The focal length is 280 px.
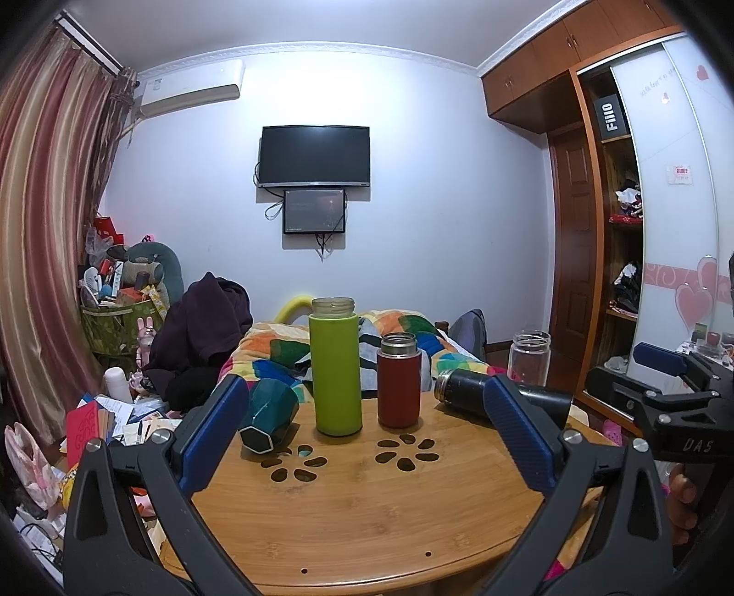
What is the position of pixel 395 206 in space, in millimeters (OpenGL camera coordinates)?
(197, 633, -1908)

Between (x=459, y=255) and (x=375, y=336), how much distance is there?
4.980 ft

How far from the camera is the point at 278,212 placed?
175.7cm

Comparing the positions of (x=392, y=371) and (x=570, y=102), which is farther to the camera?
(x=570, y=102)

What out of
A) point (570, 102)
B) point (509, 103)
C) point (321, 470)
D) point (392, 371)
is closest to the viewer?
point (321, 470)

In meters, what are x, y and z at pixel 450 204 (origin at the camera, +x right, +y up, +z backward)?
(0.627, 0.697, -1.986)

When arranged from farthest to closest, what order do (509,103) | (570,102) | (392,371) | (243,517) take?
1. (509,103)
2. (570,102)
3. (392,371)
4. (243,517)

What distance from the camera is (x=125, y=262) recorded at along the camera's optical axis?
138.1 cm

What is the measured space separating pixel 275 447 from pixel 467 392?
273 mm

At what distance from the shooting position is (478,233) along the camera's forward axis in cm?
207.1

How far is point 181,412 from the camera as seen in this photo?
0.663 metres

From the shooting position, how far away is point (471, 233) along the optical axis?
6.751ft

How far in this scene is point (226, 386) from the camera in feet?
0.310

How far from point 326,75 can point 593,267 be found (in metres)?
2.582

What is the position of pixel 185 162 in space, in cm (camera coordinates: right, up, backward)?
(-130.1, 95.9, -154.0)

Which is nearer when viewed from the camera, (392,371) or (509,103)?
(392,371)

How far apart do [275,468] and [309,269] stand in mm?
1666

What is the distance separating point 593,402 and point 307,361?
5.179 ft

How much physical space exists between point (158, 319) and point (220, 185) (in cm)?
97.5

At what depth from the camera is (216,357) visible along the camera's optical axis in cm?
86.3

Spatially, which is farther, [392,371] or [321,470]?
[392,371]

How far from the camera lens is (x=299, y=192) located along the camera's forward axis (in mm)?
1697

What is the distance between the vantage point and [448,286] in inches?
82.17
